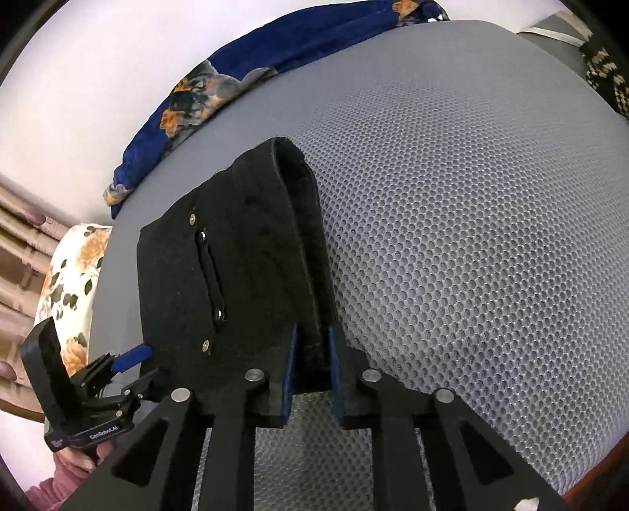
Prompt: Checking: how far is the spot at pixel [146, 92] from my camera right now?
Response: roughly 0.384 metres

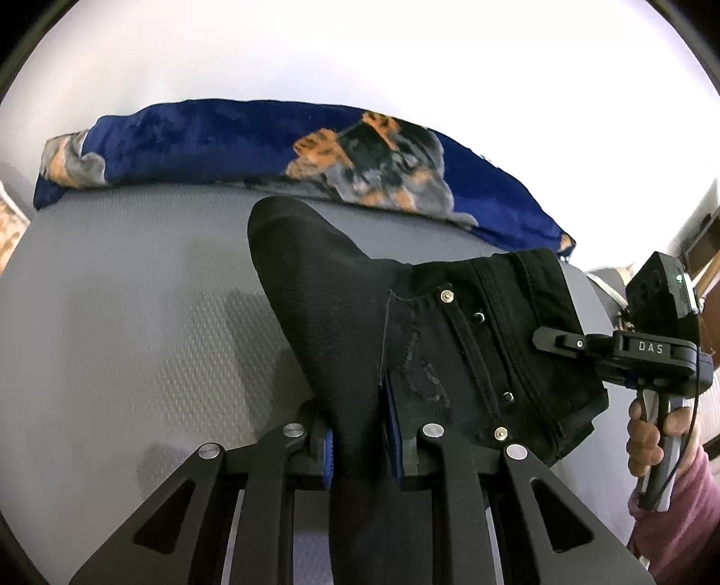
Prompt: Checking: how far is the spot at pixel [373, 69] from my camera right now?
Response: roughly 0.269 metres

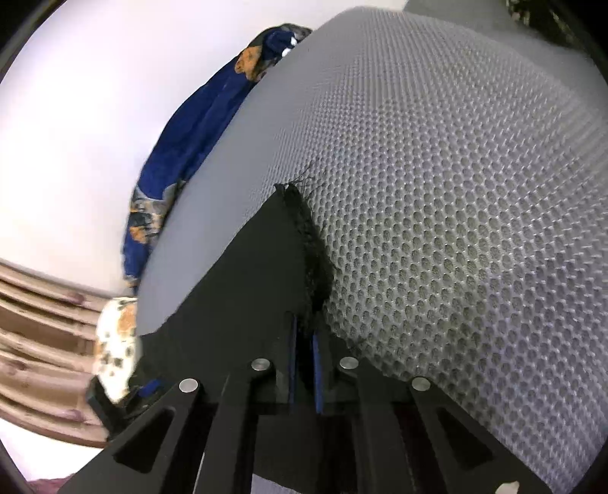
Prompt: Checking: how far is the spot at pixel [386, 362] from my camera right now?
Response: roughly 0.093 metres

